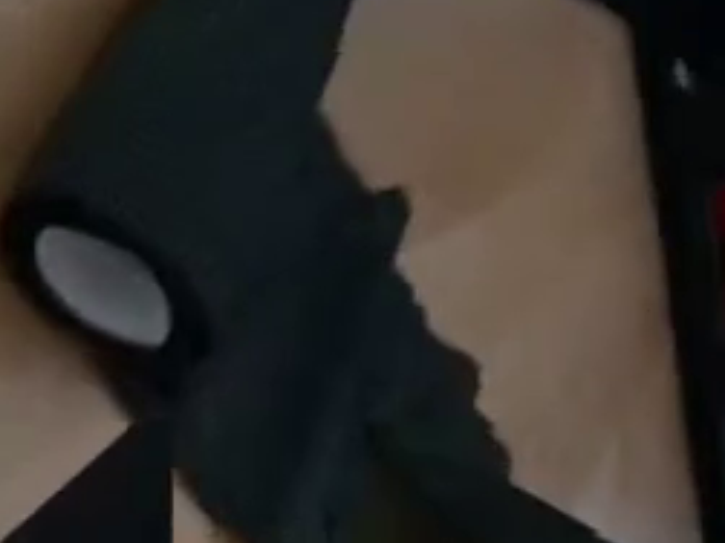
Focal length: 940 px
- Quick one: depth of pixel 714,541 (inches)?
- Depth: 25.7 in.
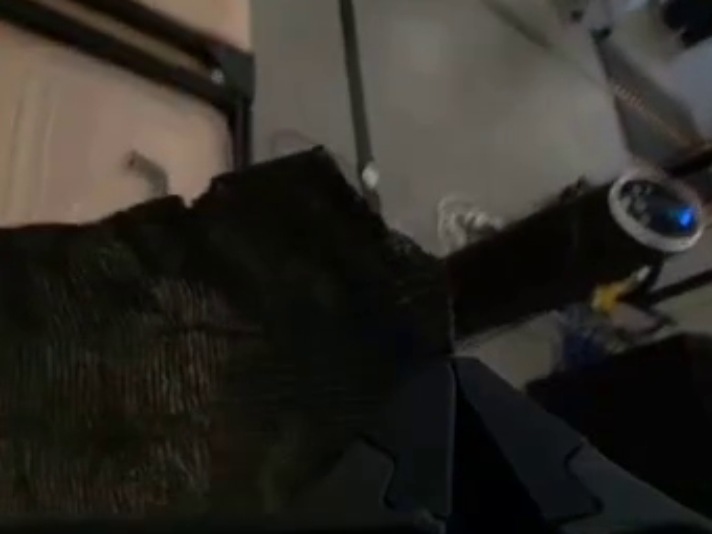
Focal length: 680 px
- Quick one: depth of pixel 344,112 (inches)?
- Depth: 87.7 in.
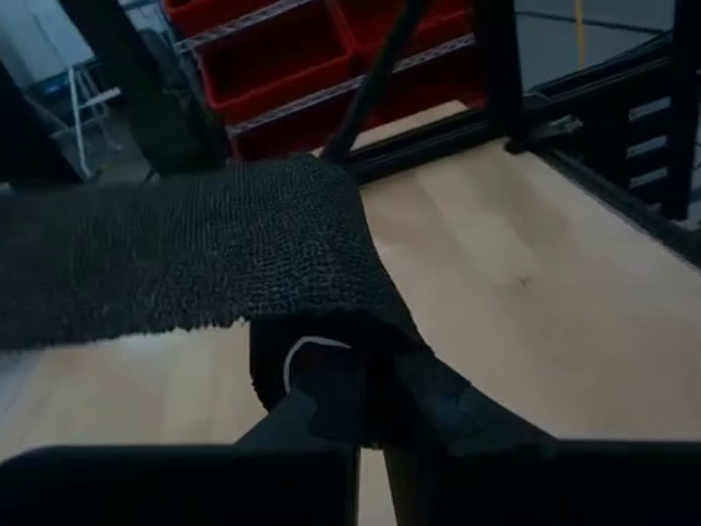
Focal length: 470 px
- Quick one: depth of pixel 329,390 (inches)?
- Depth: 2.8 in.
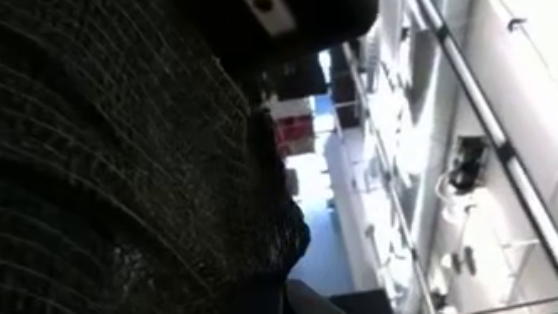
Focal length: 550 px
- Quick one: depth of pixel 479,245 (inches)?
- Depth: 197.6 in.
